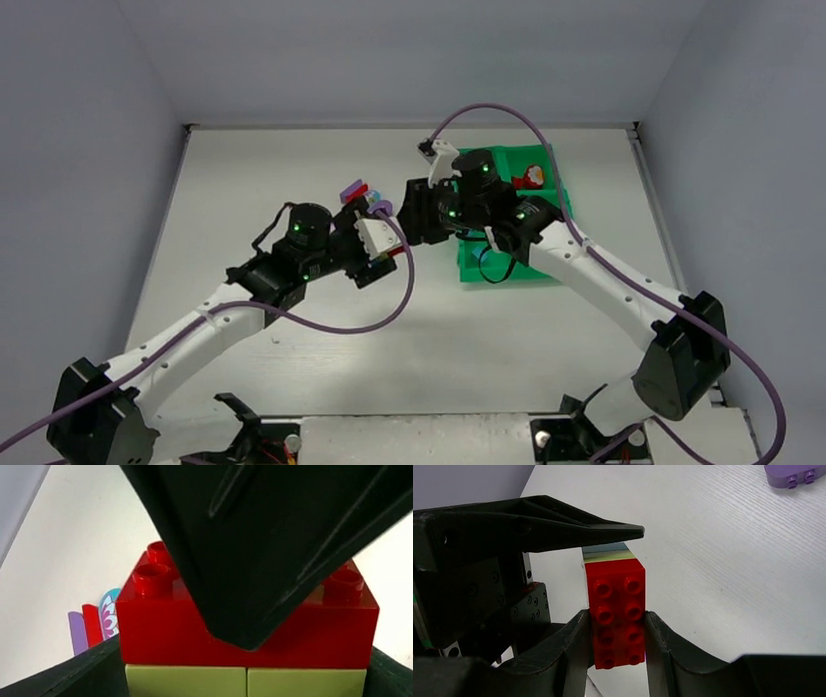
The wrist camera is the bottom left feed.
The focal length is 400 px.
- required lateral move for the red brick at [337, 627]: right
